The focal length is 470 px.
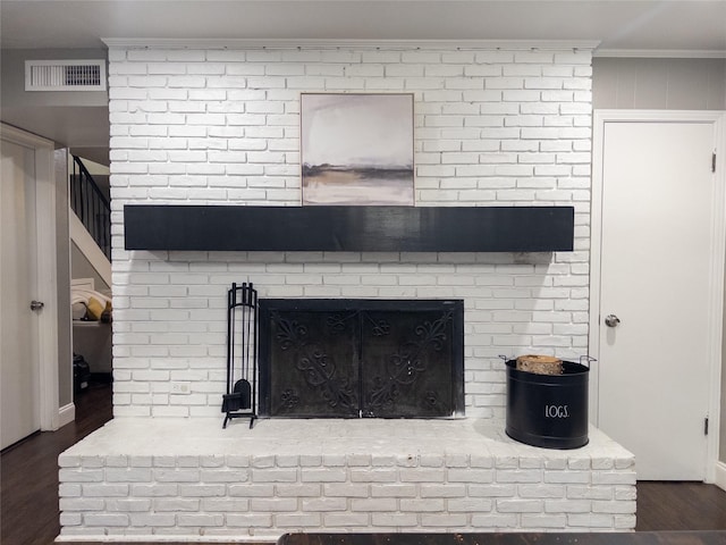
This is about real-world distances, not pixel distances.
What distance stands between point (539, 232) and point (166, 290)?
7.04 feet

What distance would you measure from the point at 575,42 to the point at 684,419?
2.32 m

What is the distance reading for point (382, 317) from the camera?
8.99 ft

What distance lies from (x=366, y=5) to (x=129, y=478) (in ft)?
8.42

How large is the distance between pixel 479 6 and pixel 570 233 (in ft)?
4.12

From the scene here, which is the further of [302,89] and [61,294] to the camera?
[61,294]

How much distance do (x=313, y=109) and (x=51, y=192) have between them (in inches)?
91.8

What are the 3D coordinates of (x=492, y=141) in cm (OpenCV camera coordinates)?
(76, -76, 272)

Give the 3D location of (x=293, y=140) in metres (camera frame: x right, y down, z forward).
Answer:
(-0.40, -0.77, 2.71)

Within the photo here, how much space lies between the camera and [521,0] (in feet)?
7.41

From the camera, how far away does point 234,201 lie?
2.72m

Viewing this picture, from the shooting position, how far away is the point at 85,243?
5715mm

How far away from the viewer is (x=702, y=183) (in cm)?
280

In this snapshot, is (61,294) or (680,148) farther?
(61,294)

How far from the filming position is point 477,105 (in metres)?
2.71

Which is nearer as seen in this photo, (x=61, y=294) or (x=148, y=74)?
(x=148, y=74)

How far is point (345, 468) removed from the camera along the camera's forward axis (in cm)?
225

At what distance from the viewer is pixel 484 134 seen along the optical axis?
8.92ft

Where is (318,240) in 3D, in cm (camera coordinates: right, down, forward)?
(-25, -18, 256)

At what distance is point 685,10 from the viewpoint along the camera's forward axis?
2.34m

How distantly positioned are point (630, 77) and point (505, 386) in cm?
199
